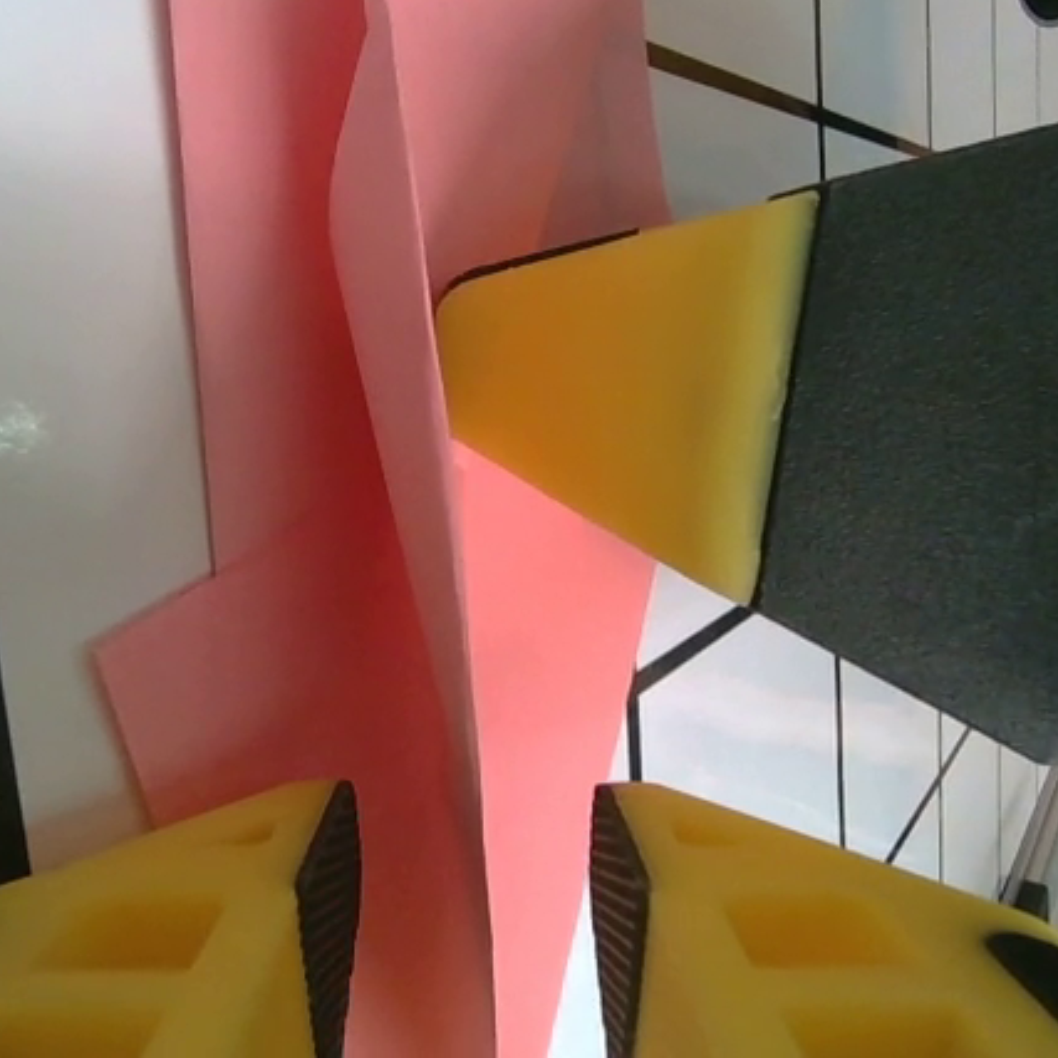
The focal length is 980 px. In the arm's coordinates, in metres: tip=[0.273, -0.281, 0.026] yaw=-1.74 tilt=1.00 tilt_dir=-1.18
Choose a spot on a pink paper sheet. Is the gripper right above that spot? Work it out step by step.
Pink paper sheet: pixel (382, 593)
Going straight down, the gripper lands at: (337, 788)
Offset right in the picture ≈ 0.007 m
Offset up in the picture ≈ 0.020 m
Picture right, in the arm's axes = (cos(yaw), sin(yaw)) = (cos(-1.74), sin(-1.74)) = (-0.168, -0.986)
Picture up, in the arm's axes = (-sin(yaw), cos(yaw)) = (0.986, -0.168)
Move = offset right × picture right + offset up × picture up = 0.007 × (-0.168, -0.986) + 0.020 × (0.986, -0.168) = (0.019, -0.010) m
Target = tip + move = (0.273, -0.281) + (0.019, -0.010) = (0.292, -0.291) m
Length of the move = √(0.019² + (-0.010)²) = 0.021 m
Lined up (within 0.02 m)? 0.021 ≥ 0.02, so no
